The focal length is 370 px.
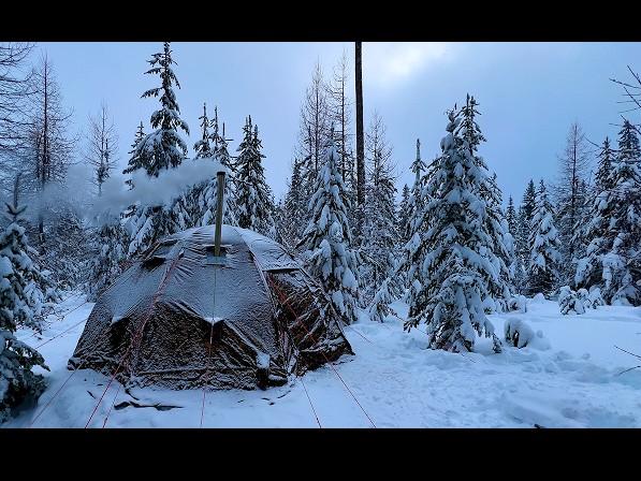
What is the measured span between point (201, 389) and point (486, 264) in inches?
230

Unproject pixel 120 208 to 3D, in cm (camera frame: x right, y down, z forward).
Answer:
(-542, -87, 1008)

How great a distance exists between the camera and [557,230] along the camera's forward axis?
28.2 meters

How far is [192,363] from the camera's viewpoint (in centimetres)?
549

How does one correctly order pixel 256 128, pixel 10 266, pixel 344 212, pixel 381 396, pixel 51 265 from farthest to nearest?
pixel 256 128 > pixel 51 265 > pixel 344 212 > pixel 381 396 > pixel 10 266

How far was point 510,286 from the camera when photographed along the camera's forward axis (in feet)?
78.0

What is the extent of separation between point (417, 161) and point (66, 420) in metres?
17.2

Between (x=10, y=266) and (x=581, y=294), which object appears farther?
(x=581, y=294)

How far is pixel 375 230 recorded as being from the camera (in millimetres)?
18023

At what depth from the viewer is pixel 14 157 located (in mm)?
8330

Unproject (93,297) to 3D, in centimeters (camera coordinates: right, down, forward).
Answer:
(-1183, 299, 1946)

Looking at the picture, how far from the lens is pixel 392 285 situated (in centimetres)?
1755

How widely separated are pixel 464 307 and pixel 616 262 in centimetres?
1355

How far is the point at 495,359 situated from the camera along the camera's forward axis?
23.0 feet

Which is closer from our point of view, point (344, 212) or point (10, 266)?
point (10, 266)

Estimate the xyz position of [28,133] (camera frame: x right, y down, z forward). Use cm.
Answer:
(-709, -260, 901)

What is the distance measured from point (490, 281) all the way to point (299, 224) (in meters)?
15.6

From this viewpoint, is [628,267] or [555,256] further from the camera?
[555,256]

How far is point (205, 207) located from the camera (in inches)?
631

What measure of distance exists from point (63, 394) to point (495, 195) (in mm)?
8196

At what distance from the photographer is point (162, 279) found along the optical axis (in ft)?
19.8

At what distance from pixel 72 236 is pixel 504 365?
65.3ft

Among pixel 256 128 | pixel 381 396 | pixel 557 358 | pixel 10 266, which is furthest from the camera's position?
pixel 256 128
